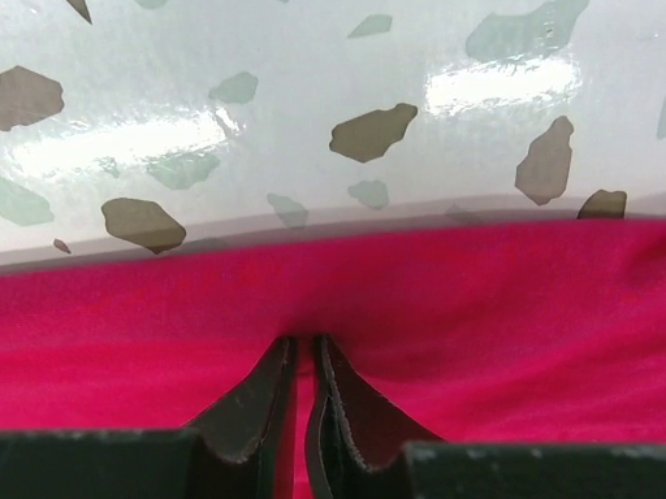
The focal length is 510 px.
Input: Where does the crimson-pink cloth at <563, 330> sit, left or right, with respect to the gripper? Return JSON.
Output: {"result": "right"}
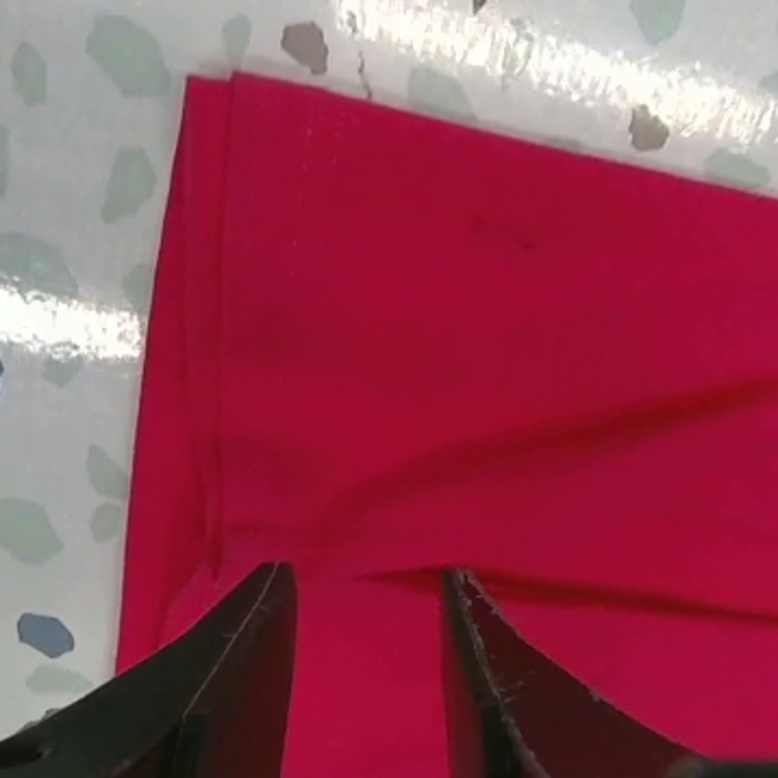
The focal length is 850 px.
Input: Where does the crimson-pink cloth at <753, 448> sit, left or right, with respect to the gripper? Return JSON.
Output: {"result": "right"}
